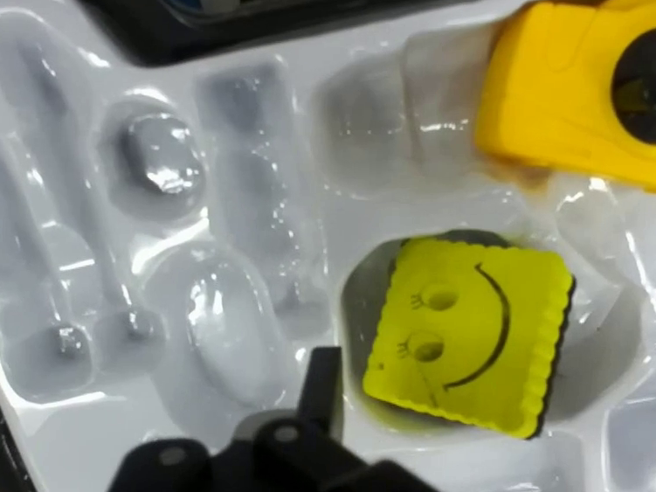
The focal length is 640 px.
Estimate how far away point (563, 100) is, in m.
0.168
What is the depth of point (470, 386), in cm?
17.4
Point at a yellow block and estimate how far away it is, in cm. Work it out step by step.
Pixel: (459, 368)
Opposite edges: (385, 306), (556, 350)
Size in the image = sqrt((556 - 385)^2 + (350 - 306)^2) = 177 px
Actual size ≈ 5.0 cm
Depth = focal length * actual size / size in the image = 640 * 5.0 / 177 = 18.1 cm
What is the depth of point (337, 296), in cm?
18.6
